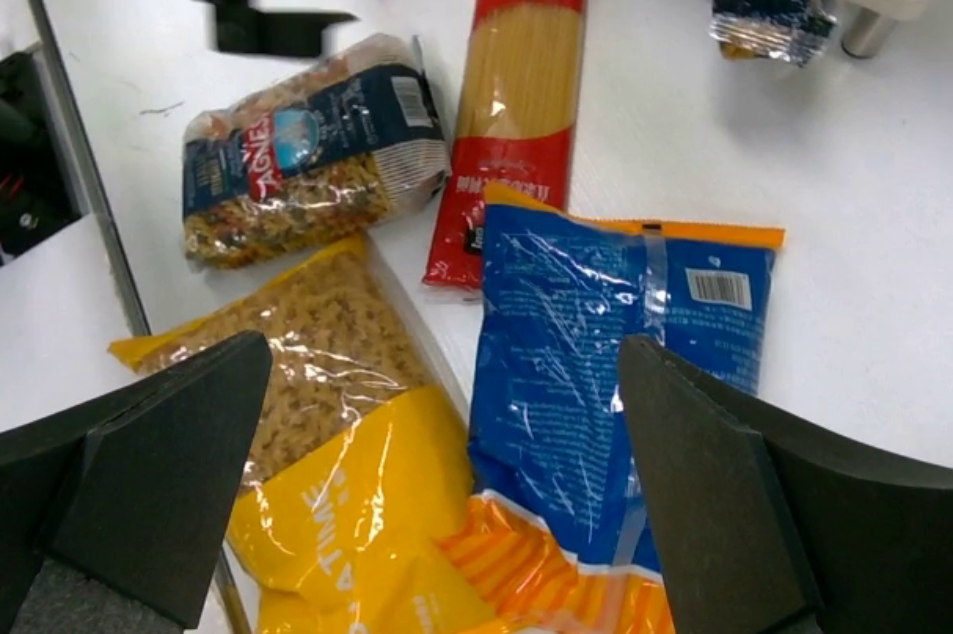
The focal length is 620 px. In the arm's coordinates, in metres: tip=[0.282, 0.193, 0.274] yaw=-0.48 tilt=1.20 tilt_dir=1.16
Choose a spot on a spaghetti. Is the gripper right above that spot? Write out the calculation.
Spaghetti: at (509, 101)
Spot straight below the gripper: (522, 419)
Error right in the picture: about -0.005 m
Error up in the picture: about 0.218 m
Picture right, in the arm's axes = (cos(yaw), sin(yaw)) = (cos(-0.48), sin(-0.48)) = (0.887, -0.462)
Picture up, in the arm's axes = (-sin(yaw), cos(yaw)) = (0.462, 0.887)
Move = error right * picture right + error up * picture up = -0.005 * (0.887, -0.462) + 0.218 * (0.462, 0.887) = (0.096, 0.196) m
New position = tip + move = (0.282, 0.193) + (0.096, 0.196) = (0.378, 0.389) m
Length of the move = sqrt(0.096^2 + 0.196^2) = 0.218 m
Lined up (within 0.02 m)? 0.218 >= 0.02, so no
